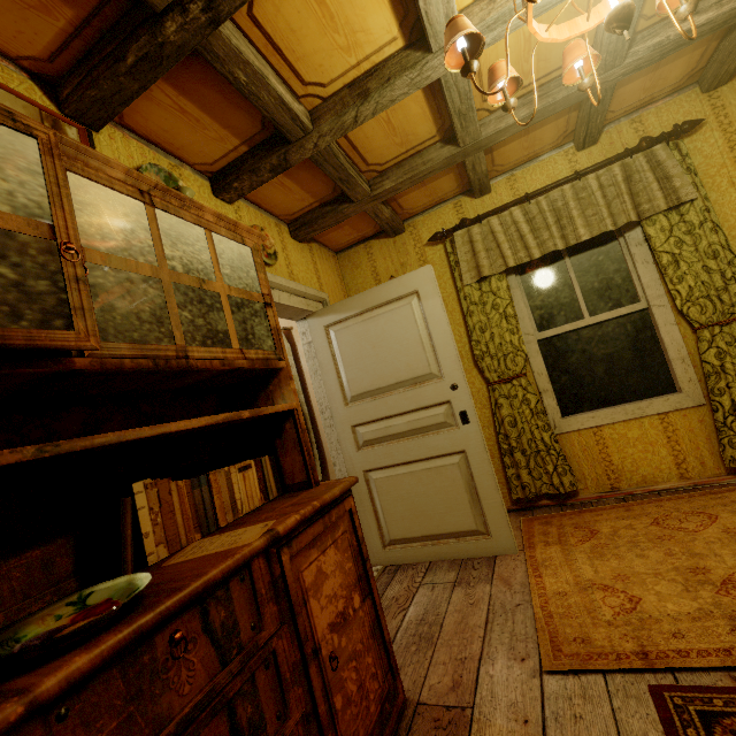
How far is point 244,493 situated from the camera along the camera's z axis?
152 cm

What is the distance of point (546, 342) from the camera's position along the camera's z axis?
10.7 feet

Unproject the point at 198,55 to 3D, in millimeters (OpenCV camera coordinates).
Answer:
(-749, -1378, 1624)

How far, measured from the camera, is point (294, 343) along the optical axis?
4.17 m

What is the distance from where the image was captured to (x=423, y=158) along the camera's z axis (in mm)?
2684

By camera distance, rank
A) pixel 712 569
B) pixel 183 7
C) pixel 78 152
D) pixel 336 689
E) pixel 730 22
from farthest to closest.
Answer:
1. pixel 730 22
2. pixel 712 569
3. pixel 183 7
4. pixel 336 689
5. pixel 78 152

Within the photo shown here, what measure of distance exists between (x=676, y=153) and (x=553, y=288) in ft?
3.94

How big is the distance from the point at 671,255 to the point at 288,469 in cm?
310

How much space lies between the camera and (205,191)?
230 centimetres

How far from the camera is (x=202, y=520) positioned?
1312 mm

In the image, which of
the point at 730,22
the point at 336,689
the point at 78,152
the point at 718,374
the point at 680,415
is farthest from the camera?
the point at 680,415

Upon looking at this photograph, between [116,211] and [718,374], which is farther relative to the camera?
[718,374]

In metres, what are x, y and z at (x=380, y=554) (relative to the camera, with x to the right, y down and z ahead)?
(0.09, 1.46, 2.87)

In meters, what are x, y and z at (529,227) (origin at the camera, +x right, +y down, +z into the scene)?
(1.35, -1.17, 3.07)

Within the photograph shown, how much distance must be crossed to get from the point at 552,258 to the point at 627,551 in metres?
2.30

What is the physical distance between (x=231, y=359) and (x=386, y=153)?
2014mm

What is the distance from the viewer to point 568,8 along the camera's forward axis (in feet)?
6.19

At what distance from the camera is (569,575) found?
210 centimetres

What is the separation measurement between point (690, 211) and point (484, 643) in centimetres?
317

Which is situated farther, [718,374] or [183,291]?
[718,374]

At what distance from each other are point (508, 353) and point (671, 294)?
125cm

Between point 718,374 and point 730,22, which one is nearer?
point 730,22

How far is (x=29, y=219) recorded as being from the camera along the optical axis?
866 mm
